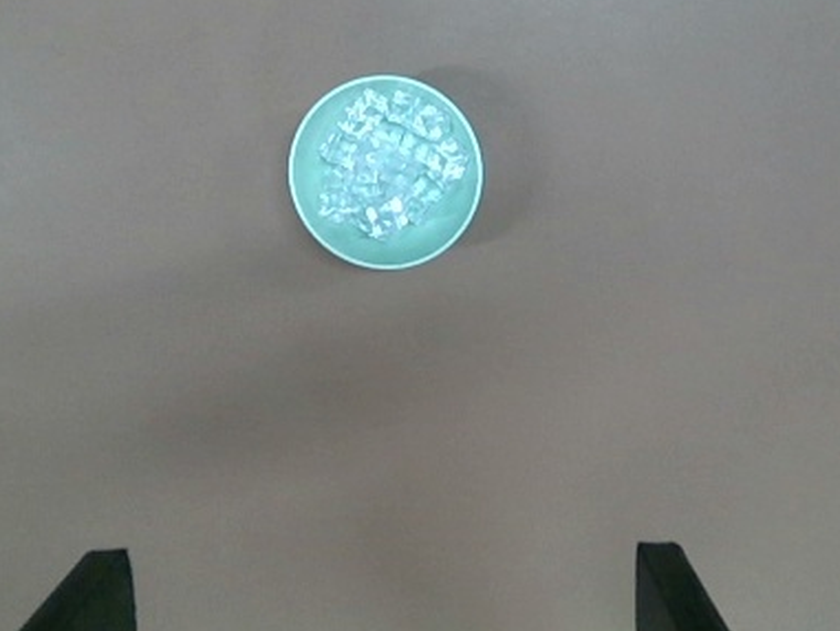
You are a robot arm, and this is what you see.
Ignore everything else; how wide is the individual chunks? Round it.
9 cm
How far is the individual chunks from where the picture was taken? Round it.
61 cm
